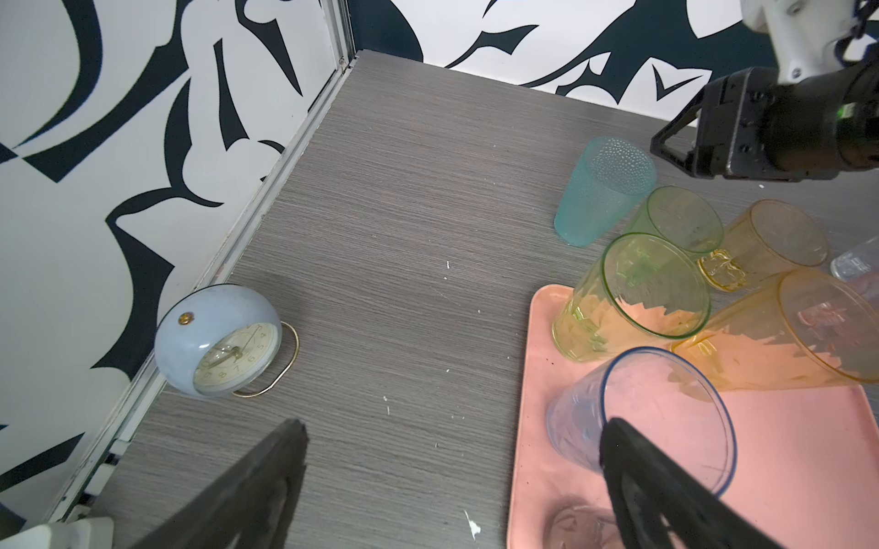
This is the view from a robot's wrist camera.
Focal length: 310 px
The left-right offset of the pale blue alarm clock @ (218, 334) with respect to the end effector is 182 millimeters to the left.
The forward distance from the fingertips along the gripper's axis to the pale blue alarm clock @ (218, 334) is 135 millimeters.
